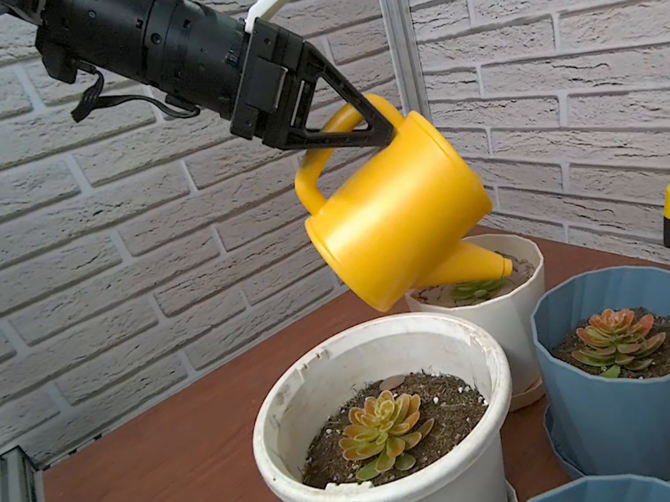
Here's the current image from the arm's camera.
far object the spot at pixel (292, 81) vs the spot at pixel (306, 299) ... the spot at pixel (306, 299)
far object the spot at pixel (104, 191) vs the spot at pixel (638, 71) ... the spot at pixel (104, 191)
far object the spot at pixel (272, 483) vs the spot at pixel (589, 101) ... the spot at pixel (589, 101)
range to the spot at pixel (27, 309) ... 0.701m
